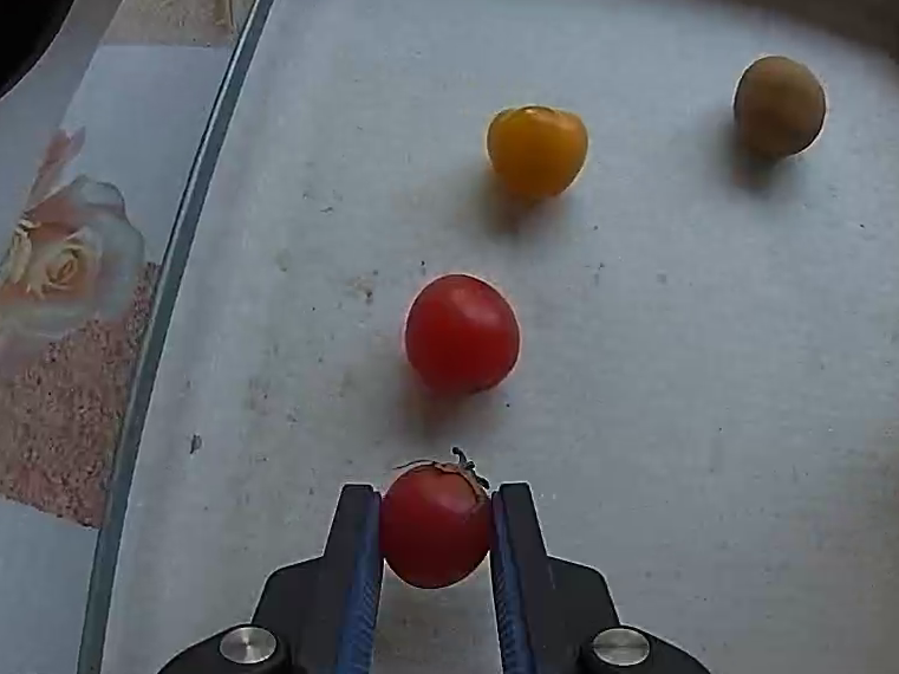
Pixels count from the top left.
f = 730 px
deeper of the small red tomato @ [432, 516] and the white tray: the white tray
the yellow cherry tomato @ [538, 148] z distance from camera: 5.9 in
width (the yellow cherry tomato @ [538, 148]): 0.8 in
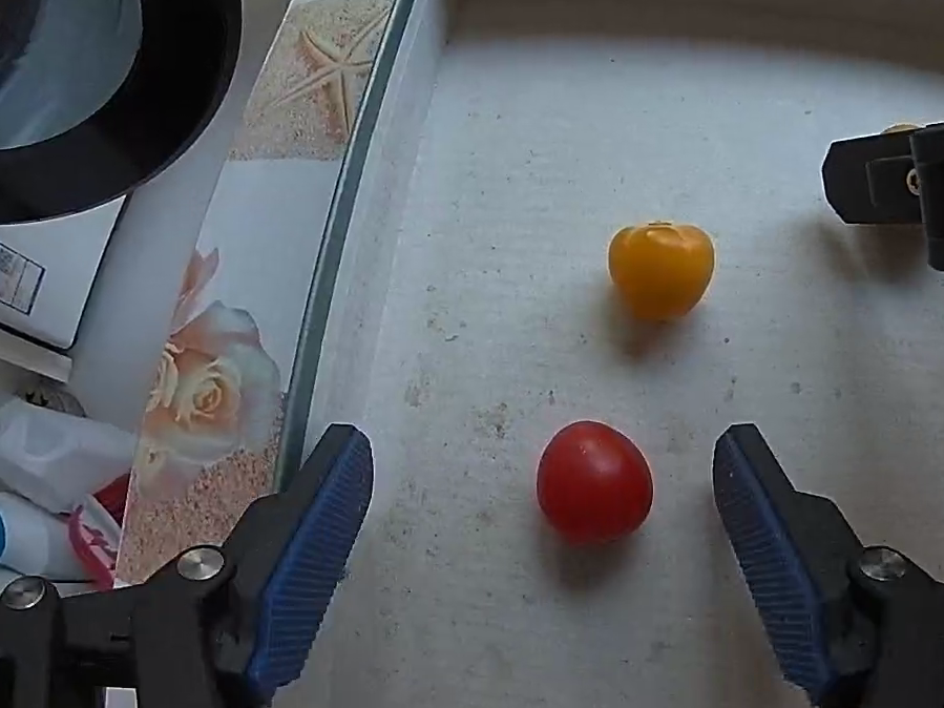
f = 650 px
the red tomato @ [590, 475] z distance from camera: 4.4 in
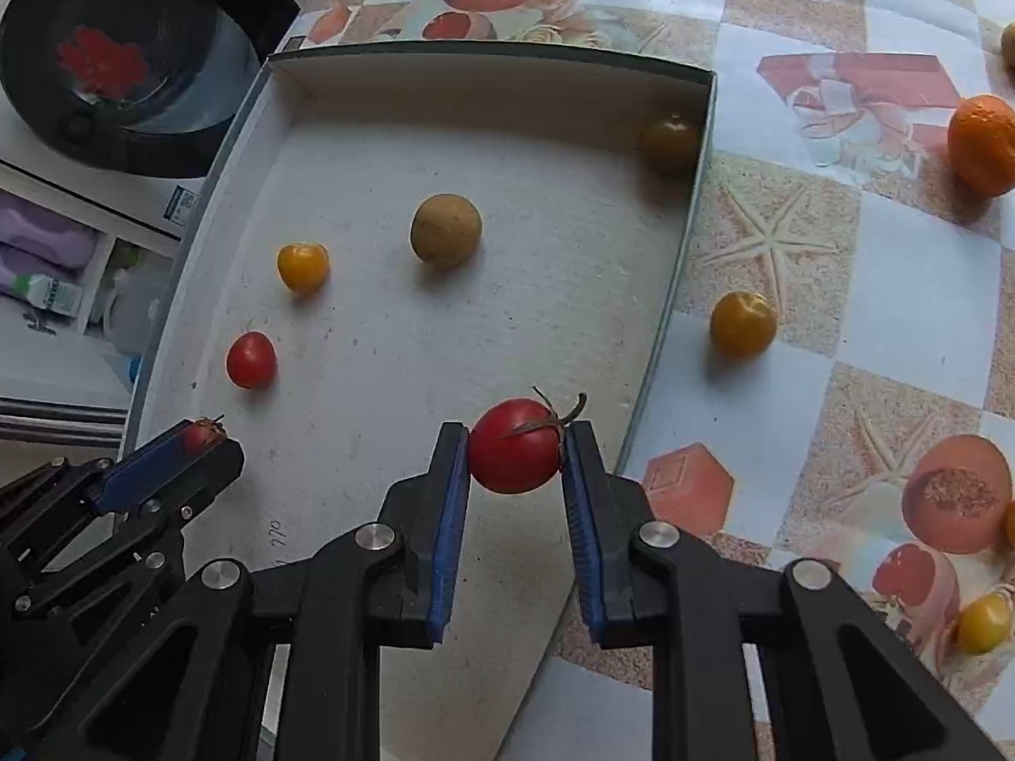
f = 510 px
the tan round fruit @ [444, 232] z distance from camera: 6.6 in
